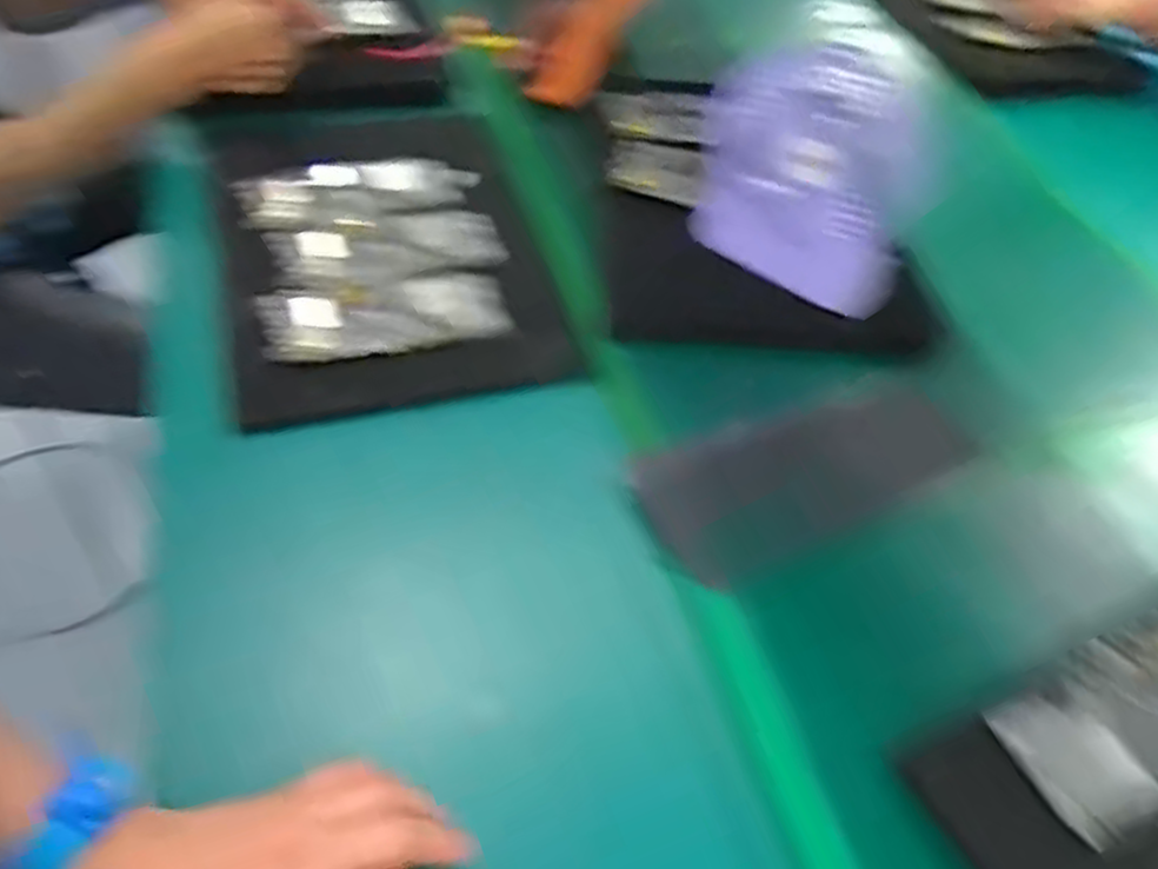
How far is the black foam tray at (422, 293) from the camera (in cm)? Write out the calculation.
Edges: (235, 401), (578, 345)
Physical size ≈ 28.1 cm
Size in pixels = sqrt((578 - 235)^2 + (401 - 345)^2) = 348 px
Focal length ≈ 940 px
Distance = focal length * physical size / size in pixels = 940 * 28.1 / 348 = 75.9 cm
